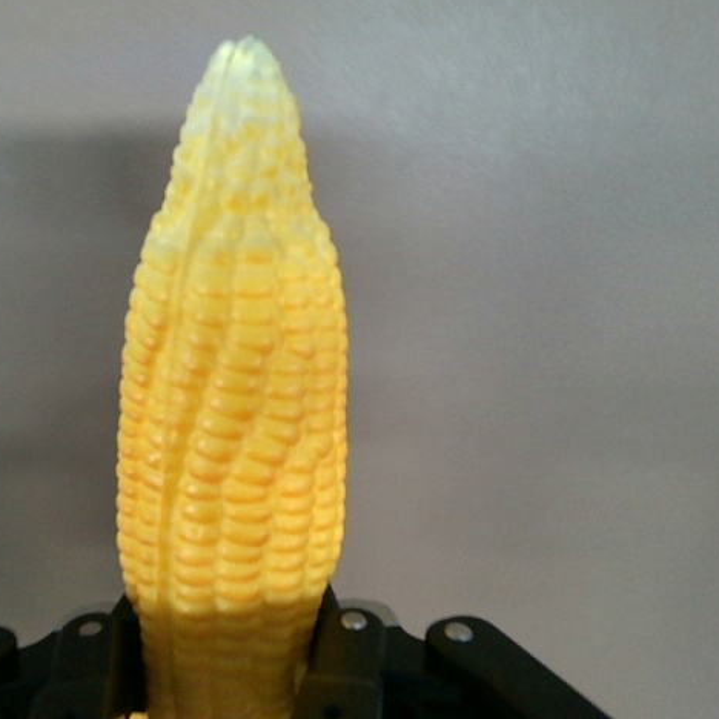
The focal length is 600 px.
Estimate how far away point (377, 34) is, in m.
0.20
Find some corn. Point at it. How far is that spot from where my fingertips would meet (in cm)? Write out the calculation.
Where the fingertips would meet: at (236, 569), depth ≈ 16.4 cm
Corn: at (232, 426), depth ≈ 10.6 cm
Forward = object depth - fingertip depth = 10.6 - 16.4 = -5.8 cm
Right of the fingertips ≈ 0.3 cm
Down from the fingertips ≈ -4.7 cm
Straight-line distance = √(forward² + right² + down²) = √((-5.8)² + 0.3² + (-4.7)²) = 7.5 cm
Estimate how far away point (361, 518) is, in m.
0.27
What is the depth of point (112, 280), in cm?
23.6
